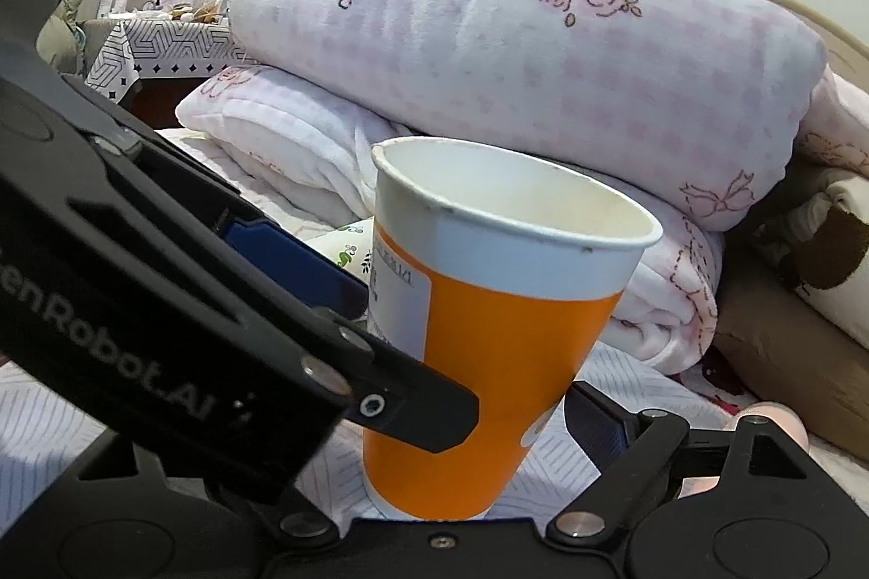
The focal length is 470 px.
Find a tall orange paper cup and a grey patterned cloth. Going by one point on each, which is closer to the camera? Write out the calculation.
Tall orange paper cup: at (506, 259), depth ≈ 9.3 cm
Grey patterned cloth: at (139, 47), depth ≈ 80.3 cm
Comparison: 9.3 < 80.3
Closer: tall orange paper cup
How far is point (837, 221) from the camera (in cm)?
30.9
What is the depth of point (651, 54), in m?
0.273
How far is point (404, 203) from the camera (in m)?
0.100
